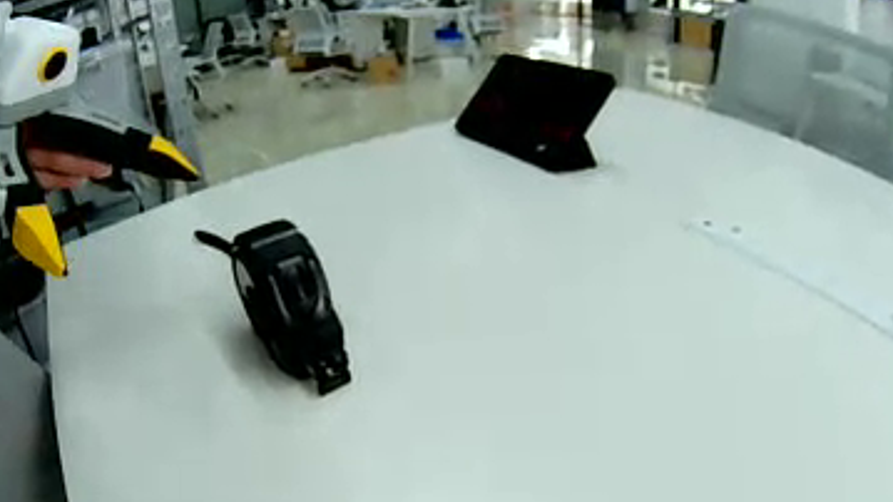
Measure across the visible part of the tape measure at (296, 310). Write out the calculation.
True size ≈ 11.5 cm
Edges: (247, 231), (342, 385)
Size in pixels = √((342 - 247)² + (385 - 231)²) = 181 px
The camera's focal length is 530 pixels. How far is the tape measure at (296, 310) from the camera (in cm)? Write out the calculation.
Distance = focal length · true size / size in pixels = 530 · 11.5 / 181 = 33.7 cm
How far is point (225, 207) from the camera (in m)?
0.573
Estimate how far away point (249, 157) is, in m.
2.685
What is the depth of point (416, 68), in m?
4.102
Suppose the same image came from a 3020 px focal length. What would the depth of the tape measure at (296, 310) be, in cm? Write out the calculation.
Distance = focal length · true size / size in pixels = 3020 · 11.5 / 181 = 191.9 cm
